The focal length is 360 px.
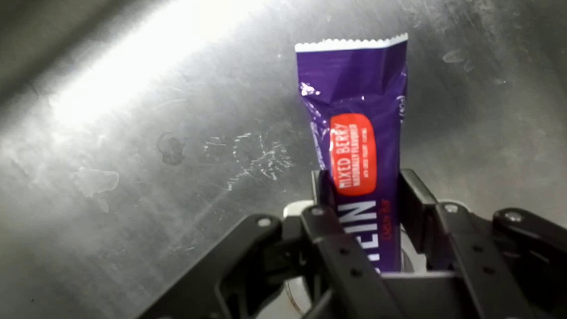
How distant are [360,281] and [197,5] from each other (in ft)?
0.651

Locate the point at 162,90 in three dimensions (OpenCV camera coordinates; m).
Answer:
(-0.080, -0.046, 0.245)

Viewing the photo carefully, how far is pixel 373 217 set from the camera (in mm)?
153

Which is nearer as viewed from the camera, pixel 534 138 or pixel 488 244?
pixel 488 244

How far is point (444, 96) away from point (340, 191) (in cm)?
12.0

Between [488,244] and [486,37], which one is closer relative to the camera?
[488,244]

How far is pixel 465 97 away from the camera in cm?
22.2

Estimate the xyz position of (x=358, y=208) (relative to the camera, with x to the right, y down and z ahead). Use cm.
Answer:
(3.1, 2.0, 15.1)

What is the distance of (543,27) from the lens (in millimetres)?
202

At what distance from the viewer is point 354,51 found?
134mm

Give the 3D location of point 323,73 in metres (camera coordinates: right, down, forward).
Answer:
(0.015, -0.033, 0.138)

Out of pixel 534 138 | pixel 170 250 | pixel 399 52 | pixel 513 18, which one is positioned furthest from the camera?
pixel 170 250

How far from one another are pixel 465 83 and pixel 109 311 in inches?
12.66

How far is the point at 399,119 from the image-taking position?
14.5 cm

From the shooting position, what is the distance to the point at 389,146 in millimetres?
146

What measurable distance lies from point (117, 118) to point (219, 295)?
0.203m

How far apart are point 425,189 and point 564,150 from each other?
149 millimetres

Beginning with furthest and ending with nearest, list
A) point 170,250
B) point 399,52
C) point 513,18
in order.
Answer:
1. point 170,250
2. point 513,18
3. point 399,52

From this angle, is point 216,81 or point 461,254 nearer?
point 461,254

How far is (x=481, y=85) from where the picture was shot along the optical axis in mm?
218

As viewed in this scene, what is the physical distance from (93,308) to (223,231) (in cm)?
13.4

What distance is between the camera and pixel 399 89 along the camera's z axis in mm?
142

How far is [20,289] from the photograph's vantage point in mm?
303
